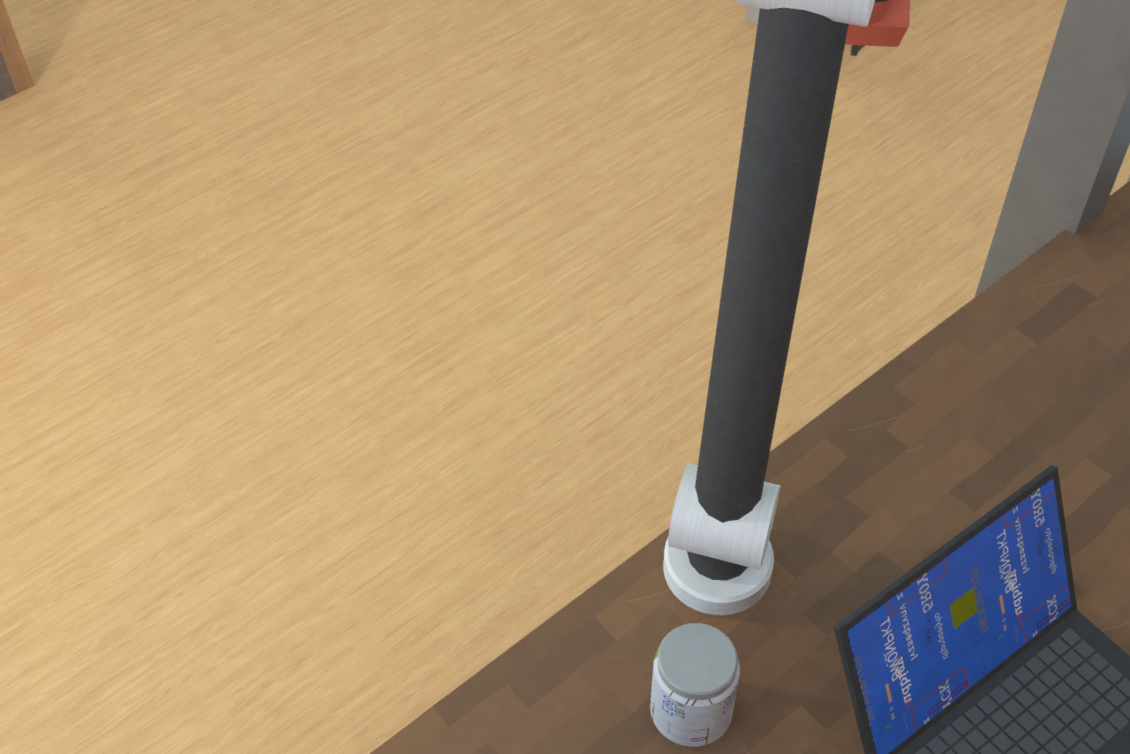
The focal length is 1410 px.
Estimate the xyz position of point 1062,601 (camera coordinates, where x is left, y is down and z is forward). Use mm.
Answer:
(-544, 245, 1538)

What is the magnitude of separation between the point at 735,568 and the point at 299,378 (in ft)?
4.605

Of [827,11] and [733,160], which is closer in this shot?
[827,11]

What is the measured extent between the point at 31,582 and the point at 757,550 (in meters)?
1.503

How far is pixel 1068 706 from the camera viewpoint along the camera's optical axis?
1.482 m

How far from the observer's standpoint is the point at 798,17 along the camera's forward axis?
1.079m

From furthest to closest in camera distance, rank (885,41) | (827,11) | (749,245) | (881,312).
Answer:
1. (881,312)
2. (885,41)
3. (749,245)
4. (827,11)

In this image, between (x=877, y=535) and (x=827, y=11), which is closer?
(x=827, y=11)

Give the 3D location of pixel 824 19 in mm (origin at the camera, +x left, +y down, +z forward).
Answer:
(-199, -274, 1079)

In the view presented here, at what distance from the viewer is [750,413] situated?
1.369m

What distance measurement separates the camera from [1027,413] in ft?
5.739

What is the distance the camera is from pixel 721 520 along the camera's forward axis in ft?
4.846

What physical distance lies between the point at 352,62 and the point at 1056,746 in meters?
2.451

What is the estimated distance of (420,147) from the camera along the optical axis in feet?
10.406

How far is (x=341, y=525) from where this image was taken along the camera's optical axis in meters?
2.520

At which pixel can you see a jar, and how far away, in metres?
[694, 684], 1.388 metres

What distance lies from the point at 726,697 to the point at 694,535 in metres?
0.177

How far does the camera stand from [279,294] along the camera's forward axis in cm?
288.6
